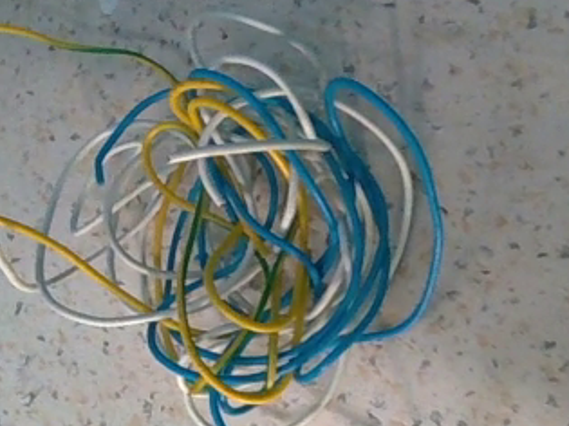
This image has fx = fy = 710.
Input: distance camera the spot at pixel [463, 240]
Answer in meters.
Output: 0.154
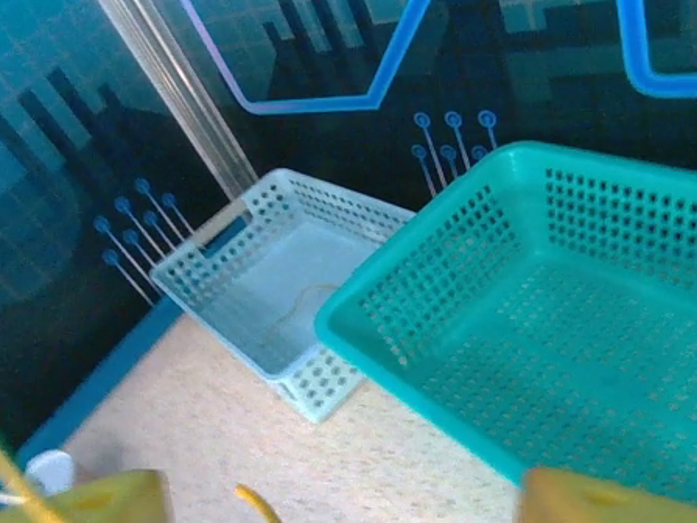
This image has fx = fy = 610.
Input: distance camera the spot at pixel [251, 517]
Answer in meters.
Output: 0.503
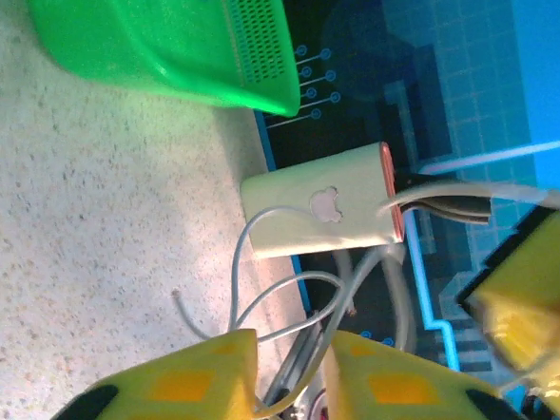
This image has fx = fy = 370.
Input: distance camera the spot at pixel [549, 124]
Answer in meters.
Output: 0.541
